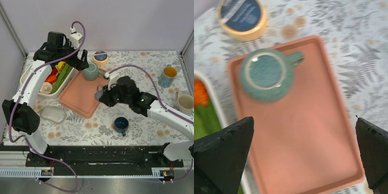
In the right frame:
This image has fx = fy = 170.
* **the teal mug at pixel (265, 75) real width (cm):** 9.9
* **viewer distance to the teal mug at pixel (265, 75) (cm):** 31.7
